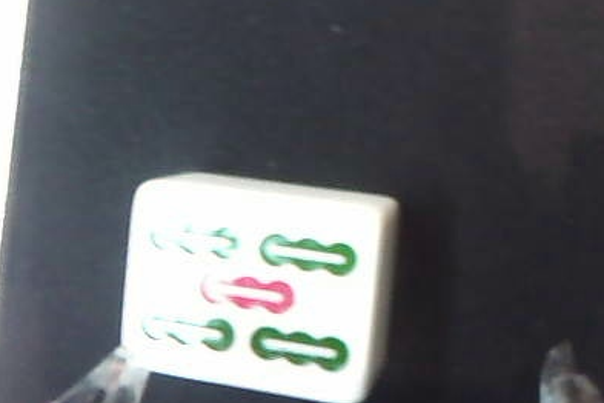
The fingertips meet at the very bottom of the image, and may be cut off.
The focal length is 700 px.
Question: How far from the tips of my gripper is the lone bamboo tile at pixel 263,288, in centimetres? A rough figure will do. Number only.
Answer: 3

